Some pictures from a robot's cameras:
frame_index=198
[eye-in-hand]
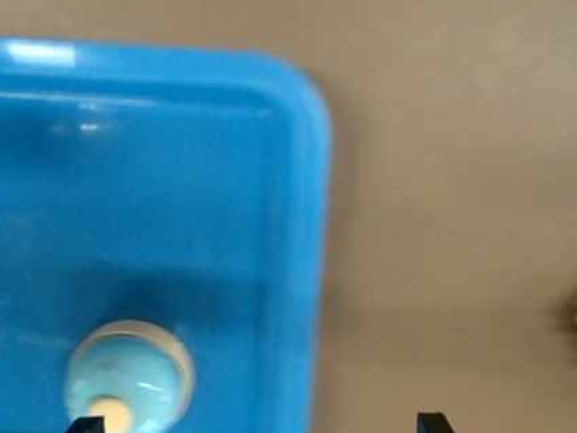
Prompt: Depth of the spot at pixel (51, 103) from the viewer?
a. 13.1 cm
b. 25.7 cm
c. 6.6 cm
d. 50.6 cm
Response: b

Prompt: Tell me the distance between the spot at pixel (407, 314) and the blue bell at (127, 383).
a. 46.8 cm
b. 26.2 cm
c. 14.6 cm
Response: c

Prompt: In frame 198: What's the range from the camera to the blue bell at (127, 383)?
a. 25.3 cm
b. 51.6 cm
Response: a

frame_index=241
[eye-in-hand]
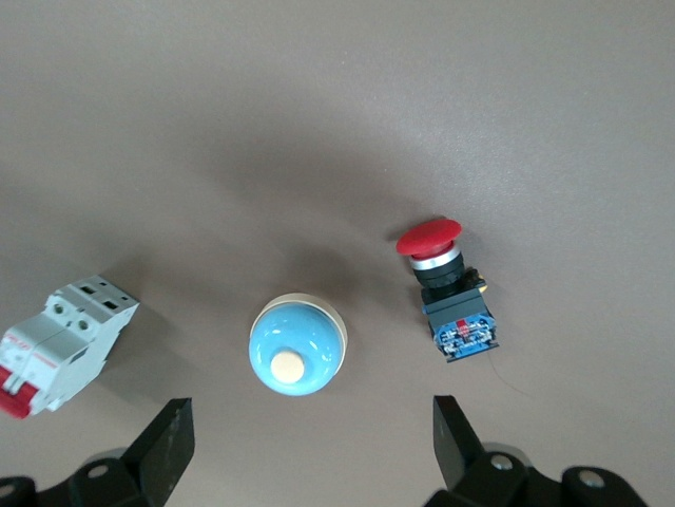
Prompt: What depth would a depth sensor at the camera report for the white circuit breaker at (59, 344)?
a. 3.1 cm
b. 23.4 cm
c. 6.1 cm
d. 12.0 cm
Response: b

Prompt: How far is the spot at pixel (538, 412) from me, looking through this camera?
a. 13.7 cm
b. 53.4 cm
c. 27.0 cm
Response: c

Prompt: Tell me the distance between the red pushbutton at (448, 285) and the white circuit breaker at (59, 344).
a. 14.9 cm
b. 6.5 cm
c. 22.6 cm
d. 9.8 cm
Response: c

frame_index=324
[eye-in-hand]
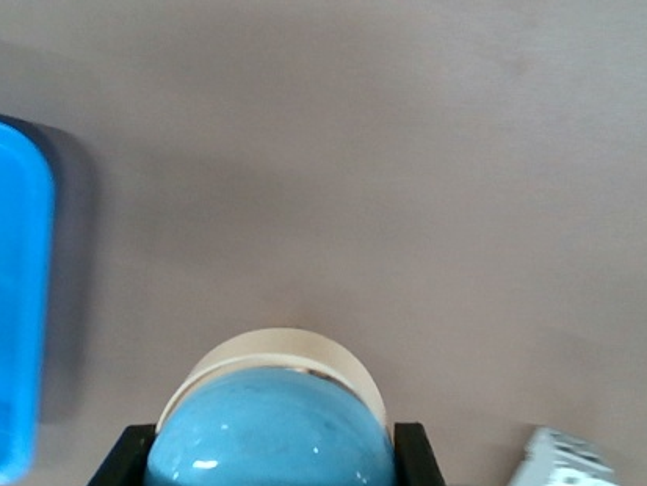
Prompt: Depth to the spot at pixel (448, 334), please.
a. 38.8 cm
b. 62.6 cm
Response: a

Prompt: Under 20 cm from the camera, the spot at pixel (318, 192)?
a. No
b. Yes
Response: a

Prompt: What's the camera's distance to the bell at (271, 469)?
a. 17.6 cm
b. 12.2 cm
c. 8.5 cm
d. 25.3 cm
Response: b

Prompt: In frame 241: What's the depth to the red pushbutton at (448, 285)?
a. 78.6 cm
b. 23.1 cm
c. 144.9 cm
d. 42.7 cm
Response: b

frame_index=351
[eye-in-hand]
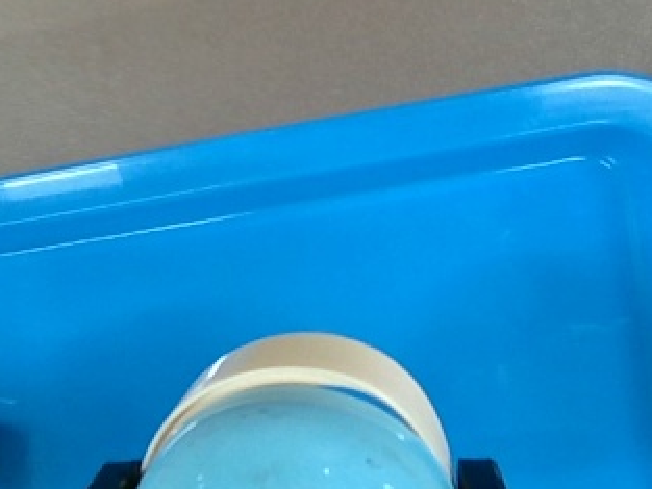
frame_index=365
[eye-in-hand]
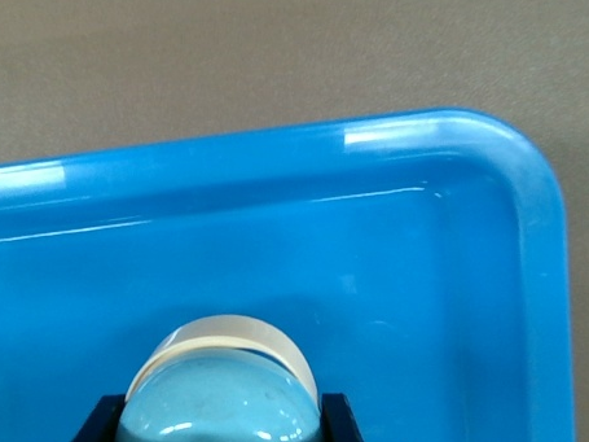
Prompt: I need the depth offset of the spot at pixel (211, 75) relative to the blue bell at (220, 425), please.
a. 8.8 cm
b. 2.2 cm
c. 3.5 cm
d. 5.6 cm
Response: d

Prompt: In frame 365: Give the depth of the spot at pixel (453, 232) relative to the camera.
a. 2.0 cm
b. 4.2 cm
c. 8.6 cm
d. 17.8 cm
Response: d

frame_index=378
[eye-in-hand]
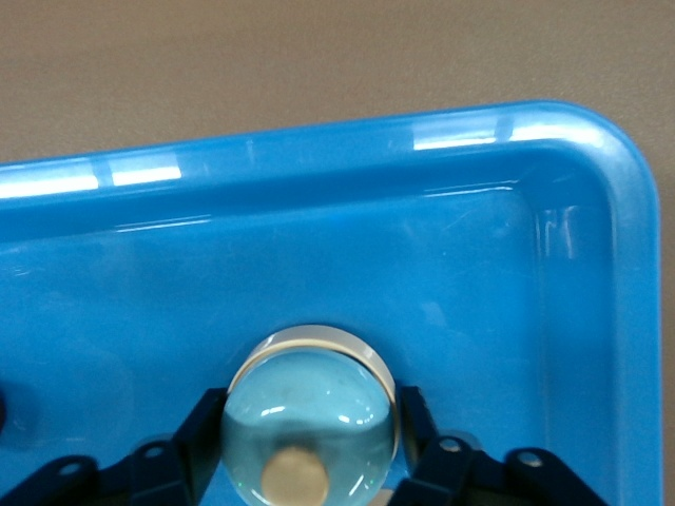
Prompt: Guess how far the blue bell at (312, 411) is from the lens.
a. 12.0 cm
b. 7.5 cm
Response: a

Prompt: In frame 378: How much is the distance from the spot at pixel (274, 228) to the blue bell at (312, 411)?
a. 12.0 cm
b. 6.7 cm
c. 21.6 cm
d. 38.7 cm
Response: b

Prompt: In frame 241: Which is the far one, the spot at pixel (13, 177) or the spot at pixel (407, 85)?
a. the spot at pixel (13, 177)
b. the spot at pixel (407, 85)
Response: a

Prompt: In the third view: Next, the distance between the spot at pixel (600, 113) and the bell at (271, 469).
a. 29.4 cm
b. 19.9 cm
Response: a

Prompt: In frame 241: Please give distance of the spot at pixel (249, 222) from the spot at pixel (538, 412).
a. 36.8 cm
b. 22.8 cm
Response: b

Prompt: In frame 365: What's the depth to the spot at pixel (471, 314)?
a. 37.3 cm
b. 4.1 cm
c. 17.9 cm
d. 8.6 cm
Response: c

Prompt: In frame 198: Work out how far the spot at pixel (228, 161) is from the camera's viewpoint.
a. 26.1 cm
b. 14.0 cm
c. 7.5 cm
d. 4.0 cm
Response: a

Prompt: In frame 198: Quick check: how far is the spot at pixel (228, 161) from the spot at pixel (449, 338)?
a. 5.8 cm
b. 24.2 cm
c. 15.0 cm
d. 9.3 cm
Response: c

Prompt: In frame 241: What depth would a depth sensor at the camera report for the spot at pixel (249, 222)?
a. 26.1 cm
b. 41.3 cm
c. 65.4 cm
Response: a

